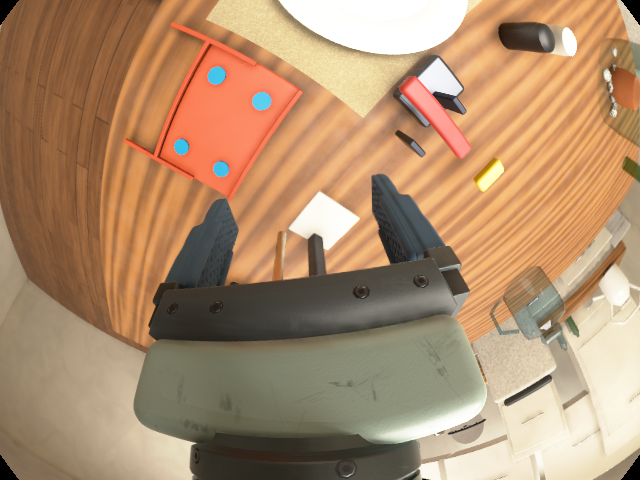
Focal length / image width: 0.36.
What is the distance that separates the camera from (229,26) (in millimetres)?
212

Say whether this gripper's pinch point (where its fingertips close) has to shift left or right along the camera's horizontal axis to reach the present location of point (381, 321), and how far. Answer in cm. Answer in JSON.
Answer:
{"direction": "right", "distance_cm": 2.8}

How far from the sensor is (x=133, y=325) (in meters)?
0.71

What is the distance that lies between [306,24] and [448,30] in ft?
0.69

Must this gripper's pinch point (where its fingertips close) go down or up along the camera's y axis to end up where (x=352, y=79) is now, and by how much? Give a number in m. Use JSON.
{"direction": "up", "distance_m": 0.211}

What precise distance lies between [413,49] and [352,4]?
109mm

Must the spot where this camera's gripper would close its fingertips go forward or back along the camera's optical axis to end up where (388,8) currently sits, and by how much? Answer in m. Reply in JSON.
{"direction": "forward", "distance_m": 0.050}

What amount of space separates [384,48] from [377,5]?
7.5 cm

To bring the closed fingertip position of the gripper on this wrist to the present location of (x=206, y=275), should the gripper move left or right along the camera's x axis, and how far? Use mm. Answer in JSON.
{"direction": "left", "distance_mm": 44}

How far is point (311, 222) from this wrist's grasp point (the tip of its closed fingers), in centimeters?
28.5

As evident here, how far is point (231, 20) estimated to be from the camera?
206 mm

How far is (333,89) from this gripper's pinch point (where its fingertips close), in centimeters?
24.4

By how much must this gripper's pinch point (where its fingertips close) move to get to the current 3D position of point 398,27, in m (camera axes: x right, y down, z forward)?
(0.123, -0.273, 0.064)

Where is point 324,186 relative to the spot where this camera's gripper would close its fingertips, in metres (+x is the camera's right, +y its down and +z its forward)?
(0.021, -0.069, 0.245)

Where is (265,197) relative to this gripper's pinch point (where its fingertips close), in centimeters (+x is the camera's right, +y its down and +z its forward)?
(-8.4, -5.2, 25.1)

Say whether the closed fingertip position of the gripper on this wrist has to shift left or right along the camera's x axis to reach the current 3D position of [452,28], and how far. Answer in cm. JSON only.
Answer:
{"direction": "right", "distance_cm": 21.1}

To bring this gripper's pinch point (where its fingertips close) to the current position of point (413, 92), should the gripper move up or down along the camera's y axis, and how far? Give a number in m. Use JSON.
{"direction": "up", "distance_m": 0.151}

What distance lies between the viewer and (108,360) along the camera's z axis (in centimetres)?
230.9

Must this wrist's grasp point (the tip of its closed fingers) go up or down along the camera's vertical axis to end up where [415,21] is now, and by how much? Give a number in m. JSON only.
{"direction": "up", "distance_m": 0.289}

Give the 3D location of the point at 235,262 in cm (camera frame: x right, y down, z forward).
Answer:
(-19.1, 5.1, 50.0)
